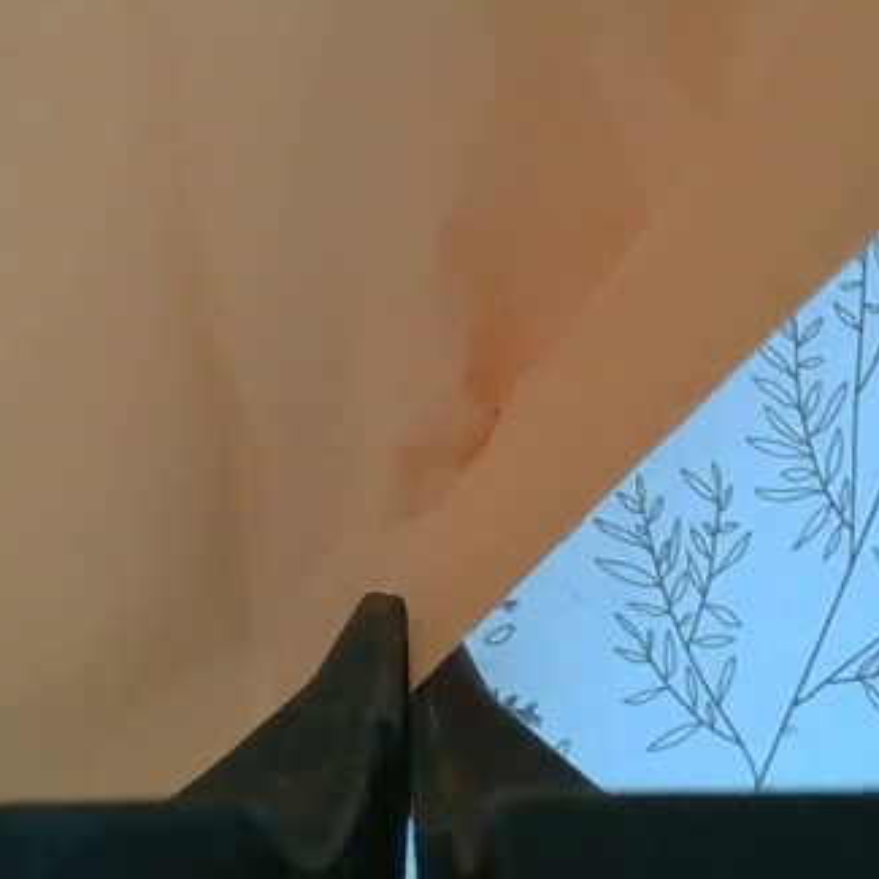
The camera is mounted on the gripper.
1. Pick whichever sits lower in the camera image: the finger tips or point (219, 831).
Point (219, 831).
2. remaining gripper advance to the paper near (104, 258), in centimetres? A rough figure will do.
6
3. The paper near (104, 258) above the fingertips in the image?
Yes.
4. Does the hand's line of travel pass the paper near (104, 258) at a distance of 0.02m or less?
No.
